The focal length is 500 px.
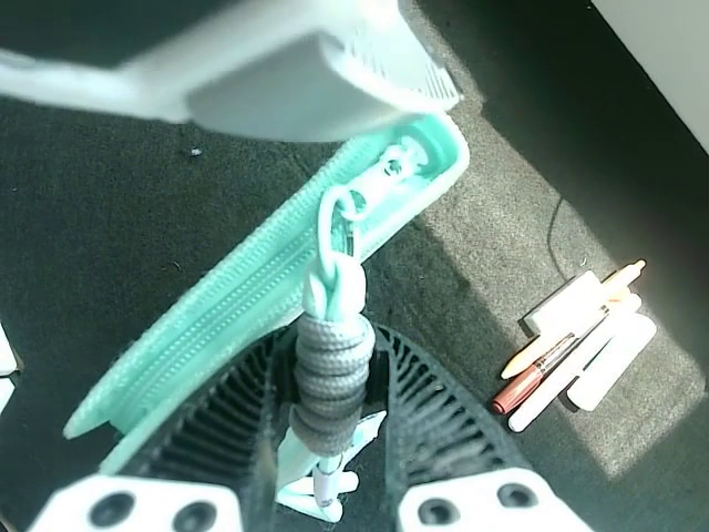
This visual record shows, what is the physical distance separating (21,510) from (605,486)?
14.40 inches

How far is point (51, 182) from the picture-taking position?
0.31m

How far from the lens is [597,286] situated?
383mm

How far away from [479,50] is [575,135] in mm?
104

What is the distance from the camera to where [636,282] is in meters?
0.39

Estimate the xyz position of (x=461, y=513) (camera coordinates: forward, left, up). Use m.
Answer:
(0.071, -0.016, -0.036)

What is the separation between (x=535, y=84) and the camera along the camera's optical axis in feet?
1.36

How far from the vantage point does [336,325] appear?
11.9 cm

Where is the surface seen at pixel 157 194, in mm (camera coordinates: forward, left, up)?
(320, 122, 40)

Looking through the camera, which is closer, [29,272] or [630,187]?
[29,272]

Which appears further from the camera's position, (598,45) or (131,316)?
(598,45)

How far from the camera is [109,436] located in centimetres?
29.3

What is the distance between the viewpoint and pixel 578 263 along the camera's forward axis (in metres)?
0.38

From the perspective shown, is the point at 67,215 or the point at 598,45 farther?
the point at 598,45

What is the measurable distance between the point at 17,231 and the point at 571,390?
37.7cm

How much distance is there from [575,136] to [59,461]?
426 millimetres

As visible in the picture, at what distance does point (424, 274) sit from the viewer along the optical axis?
35.9 cm

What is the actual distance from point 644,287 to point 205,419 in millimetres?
390

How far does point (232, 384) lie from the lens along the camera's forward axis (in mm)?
107

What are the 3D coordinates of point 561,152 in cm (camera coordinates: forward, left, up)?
(40.3, -16.8, 8.4)
